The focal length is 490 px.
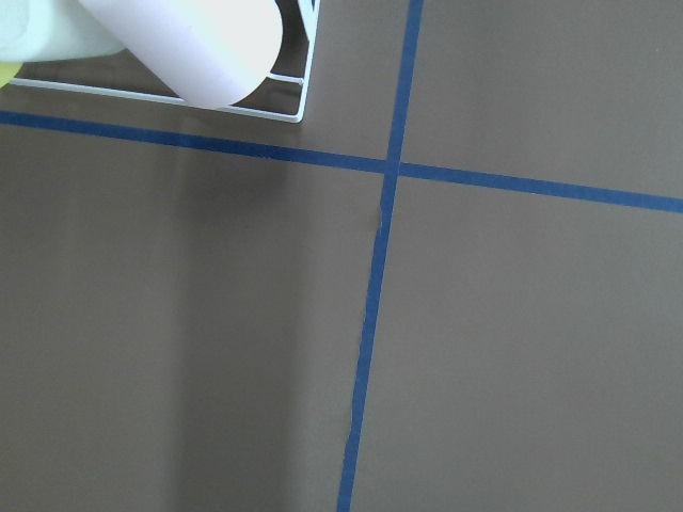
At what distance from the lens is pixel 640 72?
34.9 cm

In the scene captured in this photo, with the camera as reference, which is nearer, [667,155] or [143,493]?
[667,155]

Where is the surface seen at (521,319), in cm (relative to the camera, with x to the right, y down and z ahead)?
(12.9, 4.7, 35.8)

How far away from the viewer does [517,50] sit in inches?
13.85

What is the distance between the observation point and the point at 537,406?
1.180ft

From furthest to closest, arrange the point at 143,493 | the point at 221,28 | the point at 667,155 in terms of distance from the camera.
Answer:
the point at 143,493
the point at 667,155
the point at 221,28

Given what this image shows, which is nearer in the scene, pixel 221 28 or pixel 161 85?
pixel 221 28

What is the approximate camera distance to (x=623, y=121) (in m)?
0.351

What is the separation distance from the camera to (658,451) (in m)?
0.357

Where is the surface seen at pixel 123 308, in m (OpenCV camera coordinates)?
(-0.164, 0.041, 0.369)

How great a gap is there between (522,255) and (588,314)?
2.51 inches

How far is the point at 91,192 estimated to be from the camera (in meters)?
0.367

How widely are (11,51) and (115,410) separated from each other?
10.21 inches

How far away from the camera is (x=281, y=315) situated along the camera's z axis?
365 mm

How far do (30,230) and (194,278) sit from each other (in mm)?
130

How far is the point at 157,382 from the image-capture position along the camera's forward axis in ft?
1.215

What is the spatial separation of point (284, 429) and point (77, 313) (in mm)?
178

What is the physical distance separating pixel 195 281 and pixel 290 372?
0.322 feet

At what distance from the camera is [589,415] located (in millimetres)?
359

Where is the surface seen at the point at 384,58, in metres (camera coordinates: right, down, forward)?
(0.030, -0.141, 0.355)

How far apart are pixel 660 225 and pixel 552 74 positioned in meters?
0.133

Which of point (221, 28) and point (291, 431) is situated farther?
point (291, 431)

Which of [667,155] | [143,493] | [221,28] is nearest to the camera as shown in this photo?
[221,28]
